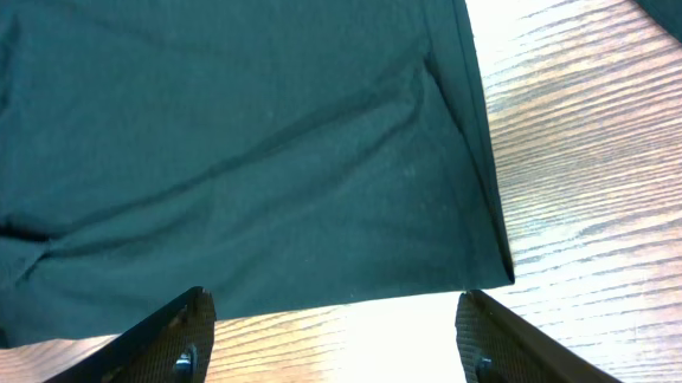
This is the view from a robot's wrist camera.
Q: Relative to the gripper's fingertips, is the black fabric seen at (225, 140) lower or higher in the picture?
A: higher
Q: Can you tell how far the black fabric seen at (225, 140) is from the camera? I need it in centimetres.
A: around 30.1 cm
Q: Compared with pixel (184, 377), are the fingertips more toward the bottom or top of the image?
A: top
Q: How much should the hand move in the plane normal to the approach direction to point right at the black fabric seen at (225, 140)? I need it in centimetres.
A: left: 8.7 cm, down: 3.4 cm
